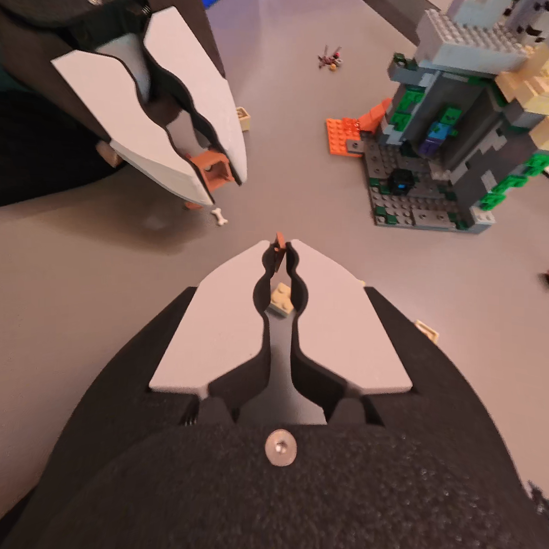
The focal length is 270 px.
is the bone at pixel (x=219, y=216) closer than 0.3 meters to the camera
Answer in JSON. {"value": true}
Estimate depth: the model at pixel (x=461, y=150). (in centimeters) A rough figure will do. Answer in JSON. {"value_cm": 22}
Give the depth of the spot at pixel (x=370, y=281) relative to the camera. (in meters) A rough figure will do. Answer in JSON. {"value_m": 0.20}
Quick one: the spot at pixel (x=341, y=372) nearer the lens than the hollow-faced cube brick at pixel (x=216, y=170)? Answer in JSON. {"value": true}
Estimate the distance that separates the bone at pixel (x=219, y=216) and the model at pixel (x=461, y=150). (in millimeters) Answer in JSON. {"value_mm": 215}
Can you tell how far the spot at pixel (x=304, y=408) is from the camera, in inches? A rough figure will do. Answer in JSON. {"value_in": 6}
